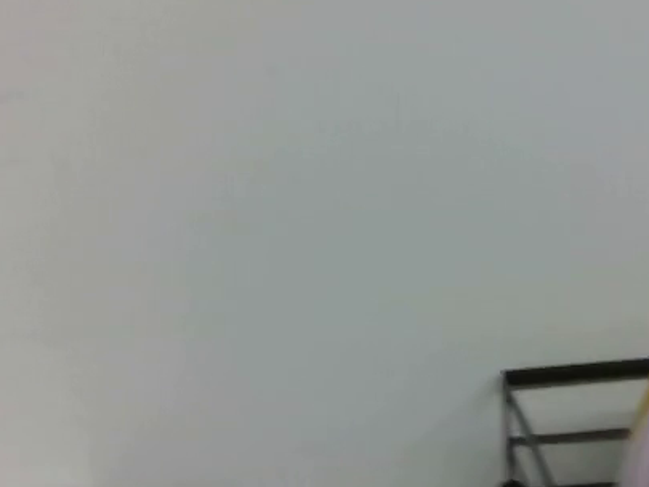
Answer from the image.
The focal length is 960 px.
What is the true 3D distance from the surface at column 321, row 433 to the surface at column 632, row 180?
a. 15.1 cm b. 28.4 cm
b
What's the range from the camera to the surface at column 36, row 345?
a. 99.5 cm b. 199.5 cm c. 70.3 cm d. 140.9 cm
c
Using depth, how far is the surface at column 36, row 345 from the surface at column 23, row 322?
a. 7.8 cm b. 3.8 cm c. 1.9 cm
c
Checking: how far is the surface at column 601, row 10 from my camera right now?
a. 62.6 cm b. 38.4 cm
a
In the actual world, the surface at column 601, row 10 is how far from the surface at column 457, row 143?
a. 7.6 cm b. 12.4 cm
b
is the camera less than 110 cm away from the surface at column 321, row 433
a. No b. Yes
b
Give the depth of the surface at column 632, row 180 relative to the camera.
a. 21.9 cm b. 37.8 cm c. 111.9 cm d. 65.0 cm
d
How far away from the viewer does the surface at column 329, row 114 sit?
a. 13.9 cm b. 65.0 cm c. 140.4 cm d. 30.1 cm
b
